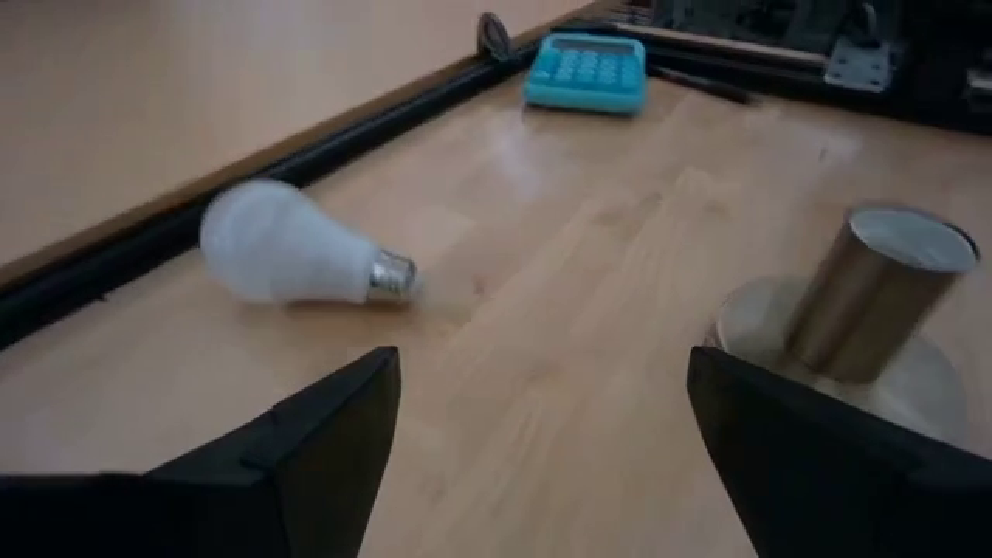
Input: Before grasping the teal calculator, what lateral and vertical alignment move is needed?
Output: Right 67 millimeters, then up 79 millimeters
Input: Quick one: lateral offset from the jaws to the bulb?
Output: Left 106 millimeters
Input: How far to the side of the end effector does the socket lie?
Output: Right 125 millimeters
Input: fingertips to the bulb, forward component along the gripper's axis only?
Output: Approx. 127 millimeters
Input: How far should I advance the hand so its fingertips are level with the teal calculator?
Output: Approx. 393 millimeters
